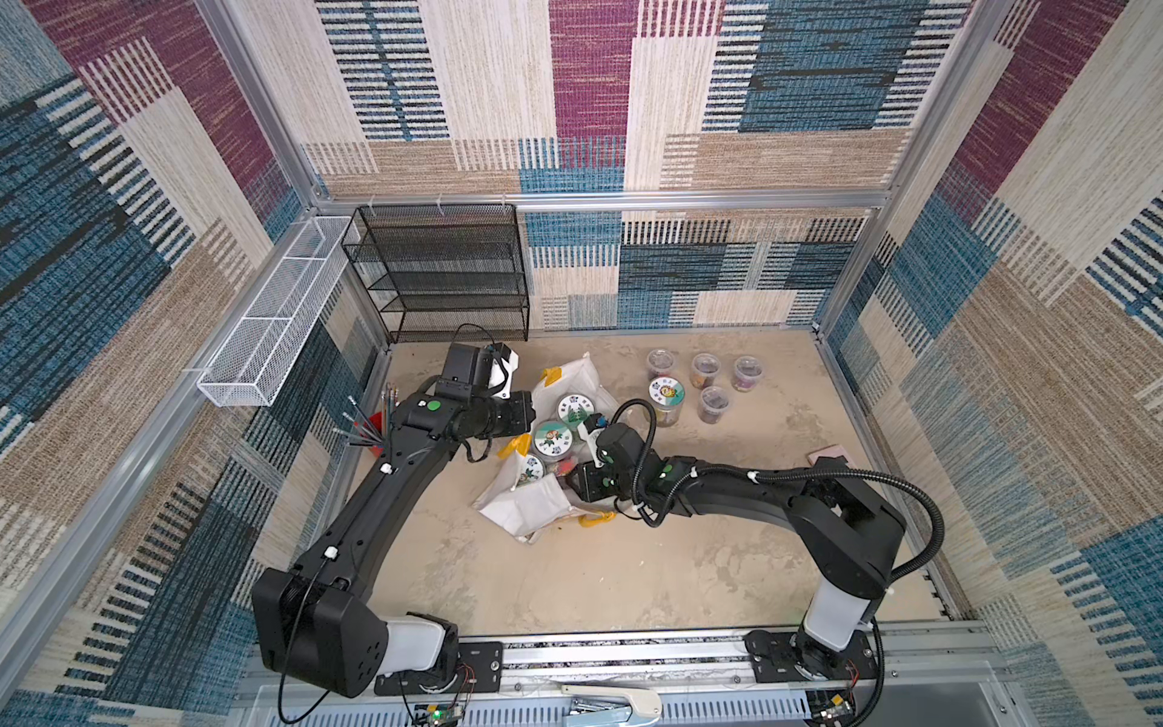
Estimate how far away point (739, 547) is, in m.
0.872
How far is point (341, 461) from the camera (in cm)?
105.4
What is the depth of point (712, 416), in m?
1.020
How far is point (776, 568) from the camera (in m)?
0.848
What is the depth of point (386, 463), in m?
0.482
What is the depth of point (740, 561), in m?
0.856
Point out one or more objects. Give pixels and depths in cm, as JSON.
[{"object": "clear seed jar dark contents", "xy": [747, 369], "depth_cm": 107.6}, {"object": "clear plastic seed jar", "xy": [662, 360], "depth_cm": 110.1}, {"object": "clear seed jar red contents", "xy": [705, 364], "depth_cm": 108.6}, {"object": "red metal pencil bucket", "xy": [376, 420], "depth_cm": 93.5}, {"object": "bundle of coloured pencils", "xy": [389, 394], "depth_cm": 91.0}]
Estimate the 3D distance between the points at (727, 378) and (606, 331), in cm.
34.5
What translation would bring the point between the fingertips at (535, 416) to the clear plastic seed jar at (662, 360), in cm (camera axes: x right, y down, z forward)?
27.1, -10.9, 30.0
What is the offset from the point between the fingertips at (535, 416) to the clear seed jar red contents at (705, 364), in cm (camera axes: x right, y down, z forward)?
37.1, -9.9, 28.5
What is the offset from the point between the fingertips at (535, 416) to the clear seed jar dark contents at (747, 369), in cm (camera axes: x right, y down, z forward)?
46.7, -8.6, 27.5
